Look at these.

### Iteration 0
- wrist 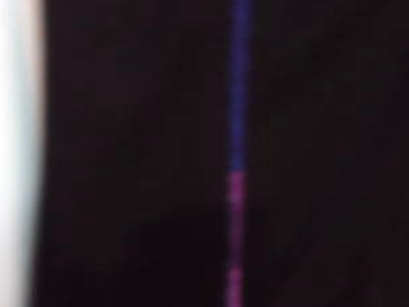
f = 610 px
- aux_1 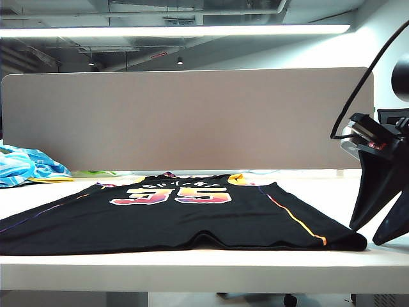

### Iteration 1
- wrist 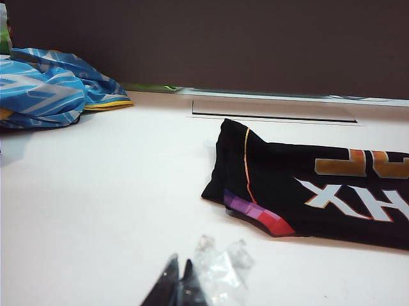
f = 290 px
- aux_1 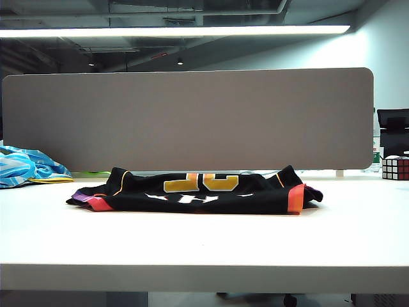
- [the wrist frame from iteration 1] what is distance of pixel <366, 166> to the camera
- ~42.0 centimetres
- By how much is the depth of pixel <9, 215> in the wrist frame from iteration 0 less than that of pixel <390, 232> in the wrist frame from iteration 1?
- 23.2 centimetres
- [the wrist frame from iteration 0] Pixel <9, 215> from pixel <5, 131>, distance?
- ~1.3 centimetres
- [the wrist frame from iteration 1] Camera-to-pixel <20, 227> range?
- ~31.5 centimetres
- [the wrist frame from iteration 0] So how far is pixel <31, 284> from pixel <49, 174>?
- ~1.9 centimetres
